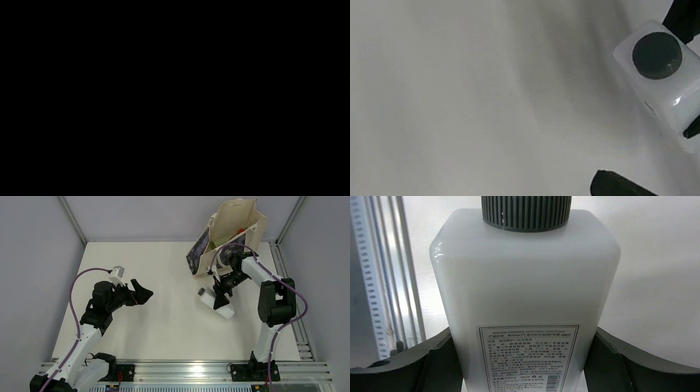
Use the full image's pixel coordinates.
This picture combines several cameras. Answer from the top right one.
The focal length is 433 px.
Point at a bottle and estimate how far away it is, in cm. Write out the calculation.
Location: (668, 84)
Endpoints: (641, 98), (690, 50)
Size in the image = sqrt((690 - 641)**2 + (98 - 50)**2) = 69 px
True size ~ 5.5 cm
Distance from the camera = focal length * true size / size in the image = 433 * 5.5 / 69 = 34.5 cm
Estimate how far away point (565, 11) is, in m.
0.50
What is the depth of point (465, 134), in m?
0.38
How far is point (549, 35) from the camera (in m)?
0.47
